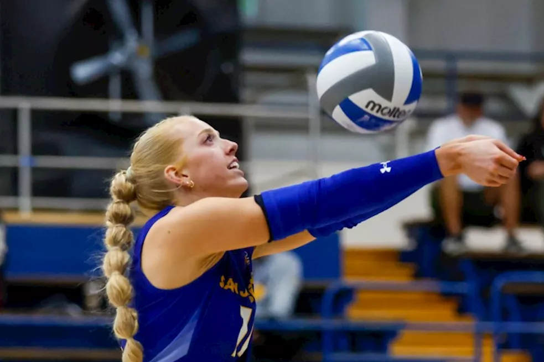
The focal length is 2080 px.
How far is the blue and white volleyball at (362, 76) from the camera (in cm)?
581.3
